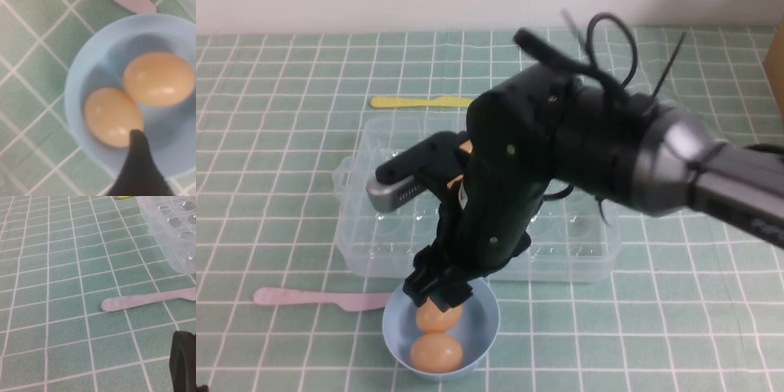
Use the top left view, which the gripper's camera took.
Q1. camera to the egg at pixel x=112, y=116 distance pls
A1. Looks like 0.192 m.

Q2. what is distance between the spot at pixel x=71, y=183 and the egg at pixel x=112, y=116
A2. Just about 0.100 m.

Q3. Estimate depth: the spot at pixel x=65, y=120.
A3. That's 0.242 m.

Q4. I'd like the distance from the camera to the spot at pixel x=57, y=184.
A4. Around 0.252 m.

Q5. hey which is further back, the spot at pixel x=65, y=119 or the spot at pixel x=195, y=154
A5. It's the spot at pixel x=65, y=119.

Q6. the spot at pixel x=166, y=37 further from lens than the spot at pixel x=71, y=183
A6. Nope.

